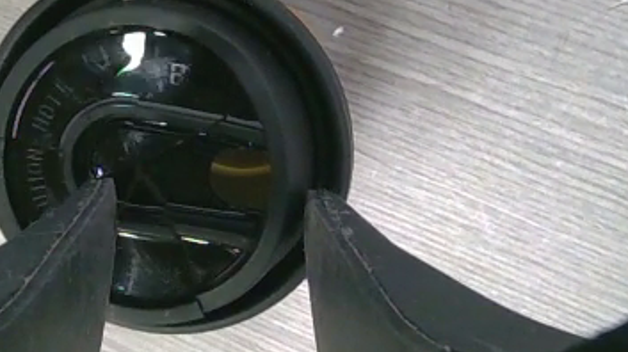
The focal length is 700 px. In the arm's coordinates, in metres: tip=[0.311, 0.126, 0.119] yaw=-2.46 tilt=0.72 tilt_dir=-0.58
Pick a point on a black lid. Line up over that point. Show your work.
Black lid: at (164, 77)
Going straight down, the gripper lands at: (206, 203)
Error right in the image ≈ -0.008 m
Error up in the image ≈ 0.026 m
Image right, in the arm's axes = (cos(yaw), sin(yaw)) = (cos(-2.46), sin(-2.46)) = (-0.777, -0.630)
Image up, in the arm's axes = (-sin(yaw), cos(yaw)) = (0.630, -0.777)
Move = error right * image right + error up * image up = -0.008 * (-0.777, -0.630) + 0.026 * (0.630, -0.777) = (0.023, -0.015) m
Target = tip + move = (0.311, 0.126) + (0.023, -0.015) = (0.334, 0.111) m
Distance to move = sqrt(0.023^2 + (-0.015)^2) = 0.027 m
Lined up before moving (within 0.02 m)? 0.027 >= 0.02, so no
